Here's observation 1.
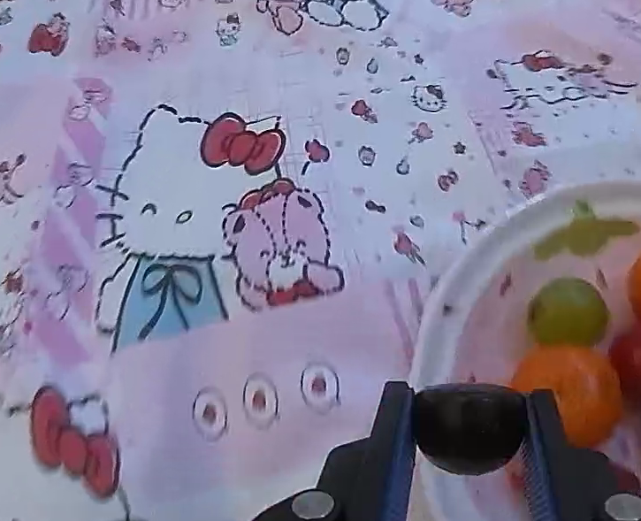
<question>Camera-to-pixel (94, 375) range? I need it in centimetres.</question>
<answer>approximately 20.5 cm</answer>
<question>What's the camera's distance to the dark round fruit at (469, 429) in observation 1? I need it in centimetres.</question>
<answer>approximately 11.2 cm</answer>
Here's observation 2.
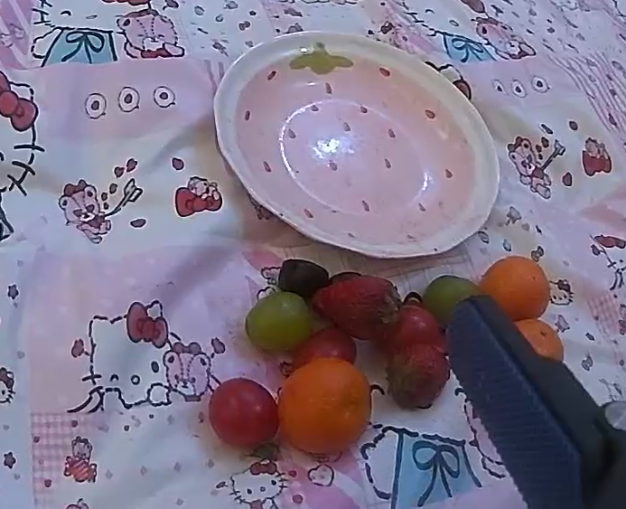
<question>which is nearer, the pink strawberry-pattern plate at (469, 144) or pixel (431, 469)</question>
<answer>pixel (431, 469)</answer>
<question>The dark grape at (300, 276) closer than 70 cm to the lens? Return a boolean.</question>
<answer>true</answer>
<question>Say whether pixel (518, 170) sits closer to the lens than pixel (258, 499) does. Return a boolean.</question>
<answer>false</answer>
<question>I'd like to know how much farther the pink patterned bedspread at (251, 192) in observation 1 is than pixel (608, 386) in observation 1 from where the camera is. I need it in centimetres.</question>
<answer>approximately 7.6 cm</answer>
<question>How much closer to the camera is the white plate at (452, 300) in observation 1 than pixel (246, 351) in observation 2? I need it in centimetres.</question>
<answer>7.9 cm</answer>
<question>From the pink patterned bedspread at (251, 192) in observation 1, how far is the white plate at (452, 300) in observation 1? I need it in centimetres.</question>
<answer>approximately 10.1 cm</answer>
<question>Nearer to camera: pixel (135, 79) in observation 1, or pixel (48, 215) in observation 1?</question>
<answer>pixel (48, 215) in observation 1</answer>
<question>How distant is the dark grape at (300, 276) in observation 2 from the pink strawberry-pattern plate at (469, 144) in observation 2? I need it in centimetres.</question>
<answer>approximately 17.9 cm</answer>
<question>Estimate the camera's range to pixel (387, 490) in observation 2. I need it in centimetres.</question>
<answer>approximately 23.8 cm</answer>
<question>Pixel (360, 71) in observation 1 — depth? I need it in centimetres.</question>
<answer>approximately 28.0 cm</answer>
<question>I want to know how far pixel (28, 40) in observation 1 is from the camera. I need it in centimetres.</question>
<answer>approximately 28.6 cm</answer>
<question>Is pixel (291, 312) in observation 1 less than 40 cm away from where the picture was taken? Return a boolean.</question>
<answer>true</answer>
